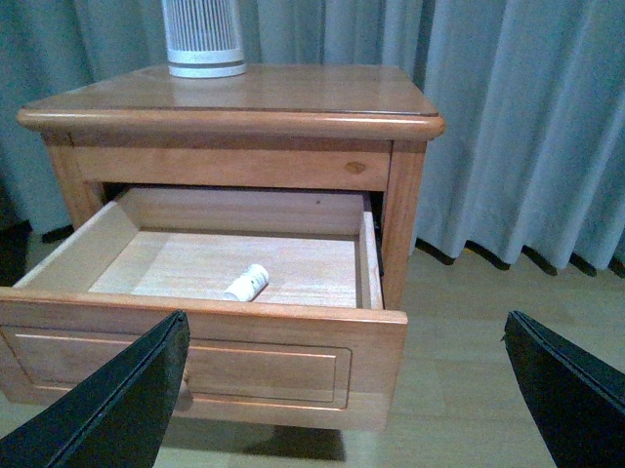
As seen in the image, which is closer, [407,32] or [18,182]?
[407,32]

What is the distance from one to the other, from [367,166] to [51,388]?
0.391m

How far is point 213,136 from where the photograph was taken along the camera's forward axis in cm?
45.3

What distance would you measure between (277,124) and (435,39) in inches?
20.03

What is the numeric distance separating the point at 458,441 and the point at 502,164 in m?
0.634

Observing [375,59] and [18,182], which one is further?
[18,182]

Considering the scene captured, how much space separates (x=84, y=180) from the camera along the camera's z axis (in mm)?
501

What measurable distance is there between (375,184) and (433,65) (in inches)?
17.86

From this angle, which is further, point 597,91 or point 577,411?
point 597,91

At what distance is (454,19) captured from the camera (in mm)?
749

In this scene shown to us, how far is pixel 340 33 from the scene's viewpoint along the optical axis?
2.565 feet

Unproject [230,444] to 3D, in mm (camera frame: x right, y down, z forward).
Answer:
(-132, 333, 625)

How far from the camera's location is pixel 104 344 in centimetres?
32.0

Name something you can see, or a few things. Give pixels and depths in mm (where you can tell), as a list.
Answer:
- nightstand (294,98)
- wood floor (469,389)
- drawer (283,336): 302 mm
- medicine bottle (247,284): 455 mm

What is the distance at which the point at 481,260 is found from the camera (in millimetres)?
1097

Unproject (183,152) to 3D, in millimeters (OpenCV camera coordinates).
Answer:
(-156, -104, 467)

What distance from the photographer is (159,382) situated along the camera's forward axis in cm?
8.4

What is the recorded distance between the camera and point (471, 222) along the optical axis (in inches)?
39.83
